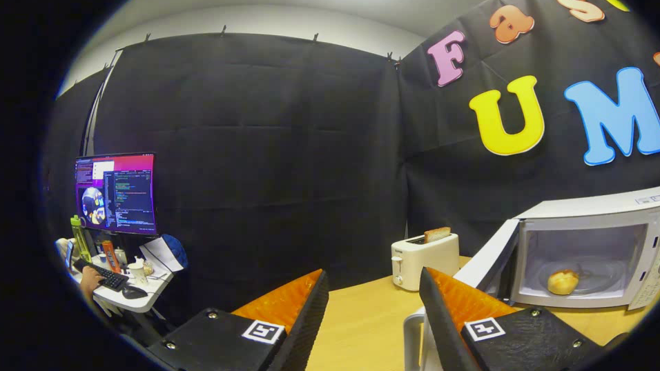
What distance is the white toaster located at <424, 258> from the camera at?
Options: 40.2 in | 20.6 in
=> 20.6 in
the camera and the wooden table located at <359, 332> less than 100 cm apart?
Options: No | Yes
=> Yes
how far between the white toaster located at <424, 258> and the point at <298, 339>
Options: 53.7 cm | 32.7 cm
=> 53.7 cm
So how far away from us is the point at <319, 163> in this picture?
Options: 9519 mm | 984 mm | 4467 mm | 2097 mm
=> 984 mm
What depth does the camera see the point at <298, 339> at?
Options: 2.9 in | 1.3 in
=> 2.9 in
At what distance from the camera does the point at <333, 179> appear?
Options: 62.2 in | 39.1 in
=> 39.1 in
